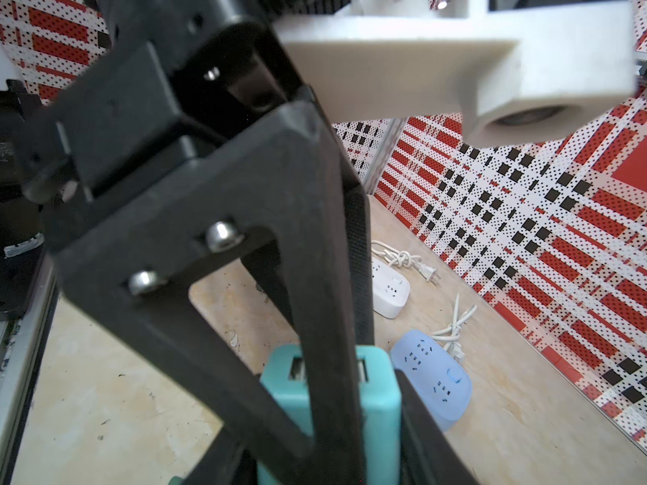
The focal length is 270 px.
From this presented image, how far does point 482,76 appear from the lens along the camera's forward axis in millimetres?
74

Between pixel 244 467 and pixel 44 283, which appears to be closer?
pixel 244 467

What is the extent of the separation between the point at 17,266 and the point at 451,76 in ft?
1.282

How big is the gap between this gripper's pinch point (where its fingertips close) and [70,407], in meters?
0.238

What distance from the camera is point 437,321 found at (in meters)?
0.484

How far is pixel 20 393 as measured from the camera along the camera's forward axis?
0.209 meters

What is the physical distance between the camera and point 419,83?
0.082 meters

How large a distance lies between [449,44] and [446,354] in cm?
38.9

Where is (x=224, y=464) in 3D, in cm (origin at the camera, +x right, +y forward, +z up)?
(-2.2, 6.1, -4.6)

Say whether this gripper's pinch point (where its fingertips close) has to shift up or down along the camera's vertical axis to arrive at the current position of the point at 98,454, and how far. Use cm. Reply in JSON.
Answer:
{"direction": "down", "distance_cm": 9.5}

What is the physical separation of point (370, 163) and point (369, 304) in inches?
33.01

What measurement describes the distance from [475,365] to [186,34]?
0.511 m

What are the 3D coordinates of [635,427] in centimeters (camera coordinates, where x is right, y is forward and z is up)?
(53.3, 47.4, -29.6)

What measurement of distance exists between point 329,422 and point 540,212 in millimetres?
693

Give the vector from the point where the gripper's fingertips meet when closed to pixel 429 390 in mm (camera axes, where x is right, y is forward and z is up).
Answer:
(123, 221, -111)

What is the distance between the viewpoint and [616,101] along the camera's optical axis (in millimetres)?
67

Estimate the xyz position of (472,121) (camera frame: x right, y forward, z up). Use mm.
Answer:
(45, 82, 34)

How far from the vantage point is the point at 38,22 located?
406 mm

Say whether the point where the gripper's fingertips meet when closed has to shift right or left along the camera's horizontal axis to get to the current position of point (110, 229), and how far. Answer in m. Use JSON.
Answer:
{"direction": "left", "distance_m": 0.042}

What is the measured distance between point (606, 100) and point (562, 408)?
54.6cm

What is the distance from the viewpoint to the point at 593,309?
0.516 metres

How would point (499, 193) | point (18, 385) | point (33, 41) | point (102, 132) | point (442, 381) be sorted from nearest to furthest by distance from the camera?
point (102, 132)
point (18, 385)
point (442, 381)
point (33, 41)
point (499, 193)

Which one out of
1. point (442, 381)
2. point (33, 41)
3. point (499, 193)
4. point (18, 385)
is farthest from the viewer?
point (499, 193)

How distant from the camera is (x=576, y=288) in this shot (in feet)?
1.751

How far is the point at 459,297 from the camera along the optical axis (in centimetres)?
57.6

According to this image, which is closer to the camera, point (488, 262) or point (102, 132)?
point (102, 132)

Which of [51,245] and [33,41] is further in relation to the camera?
[33,41]
